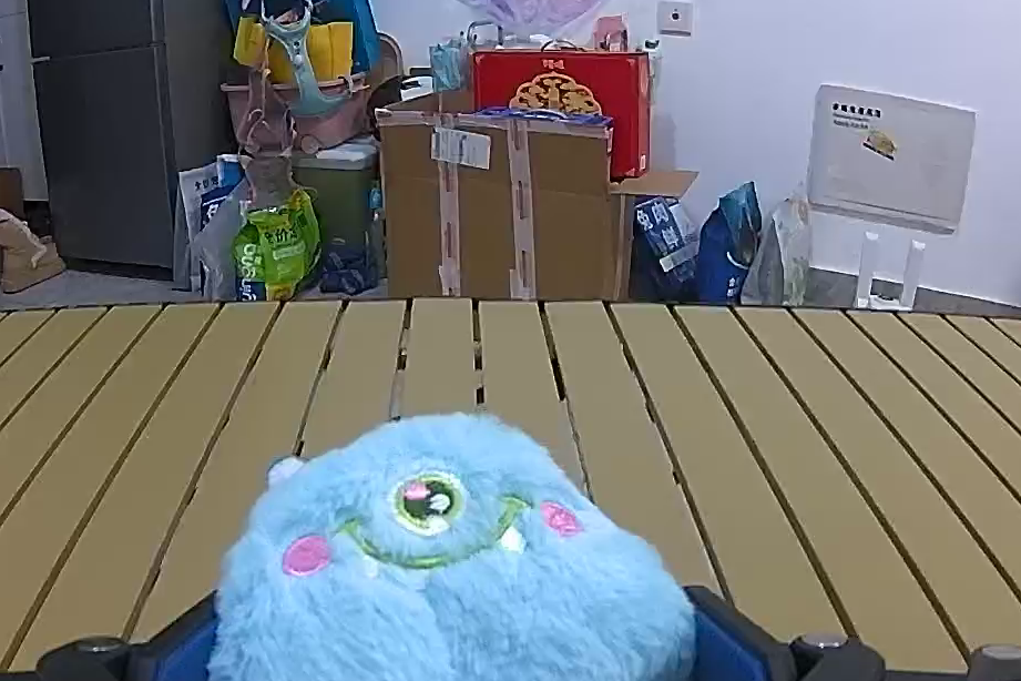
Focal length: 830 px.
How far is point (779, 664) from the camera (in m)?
0.11
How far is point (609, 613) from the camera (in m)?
0.12
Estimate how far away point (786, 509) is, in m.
0.47
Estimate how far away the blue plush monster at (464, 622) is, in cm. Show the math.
Real size ≈ 7.6 cm
Opposite edges: (219, 616), (693, 628)
Apparent size = sqrt((693 - 219)^2 + (628 - 616)^2) = 474 px
Distance from the camera = focal length * real size / apparent size = 830 * 7.6 / 474 = 13.3 cm
